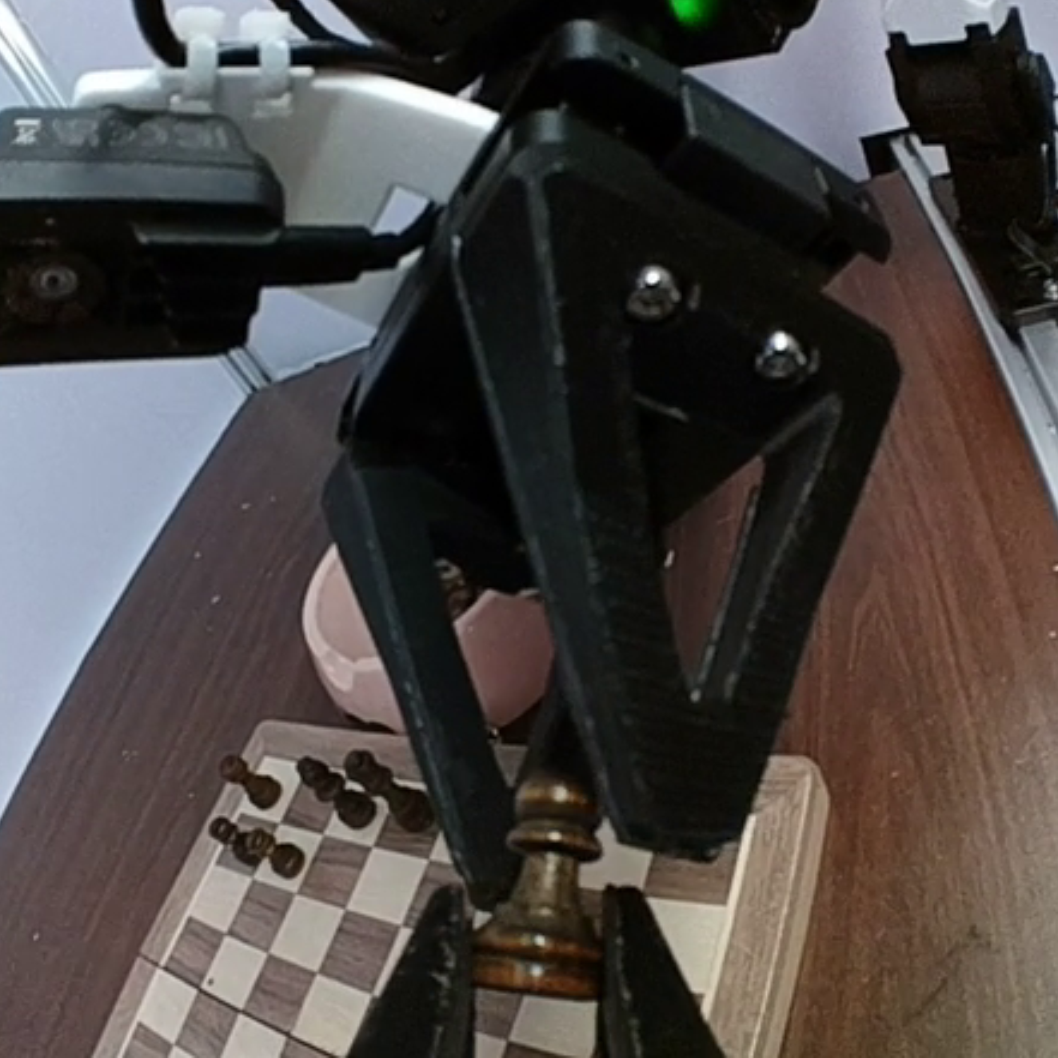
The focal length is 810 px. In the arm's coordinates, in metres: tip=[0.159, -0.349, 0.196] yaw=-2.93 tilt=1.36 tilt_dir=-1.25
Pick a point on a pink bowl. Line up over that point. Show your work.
Pink bowl: pixel (502, 632)
Where the gripper would land: (537, 924)
Offset right in the image ≈ -0.085 m
Offset up in the image ≈ 0.200 m
Image right, in the arm's axes = (cos(yaw), sin(yaw)) = (cos(-2.93), sin(-2.93)) = (-0.978, -0.210)
Image up, in the arm's axes = (-sin(yaw), cos(yaw)) = (0.210, -0.978)
Move = offset right × image right + offset up × image up = -0.085 × (-0.978, -0.210) + 0.200 × (0.210, -0.978) = (0.125, -0.178) m
Target = tip + move = (0.159, -0.349) + (0.125, -0.178) = (0.284, -0.527) m
Distance to move = √(0.125² + (-0.178)²) = 0.218 m
Lined up before moving (within 0.02 m)? 0.218 ≥ 0.02, so no
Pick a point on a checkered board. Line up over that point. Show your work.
Checkered board: pixel (262, 963)
Where the gripper would land: (537, 924)
Offset right in the image ≈ -0.207 m
Offset up in the image ≈ 0.070 m, after correcting for the viewing angle (in raw pixels, the point is below the landing spot)
Image right, in the arm's axes = (cos(yaw), sin(yaw)) = (cos(-2.93), sin(-2.93)) = (-0.978, -0.210)
Image up, in the arm's axes = (-sin(yaw), cos(yaw)) = (0.210, -0.978)
Move = offset right × image right + offset up × image up = -0.207 × (-0.978, -0.210) + 0.070 × (0.210, -0.978) = (0.217, -0.025) m
Target = tip + move = (0.159, -0.349) + (0.217, -0.025) = (0.376, -0.374) m
Distance to move = √(0.217² + (-0.025)²) = 0.218 m
Lined up before moving (within 0.02 m)? 0.218 ≥ 0.02, so no
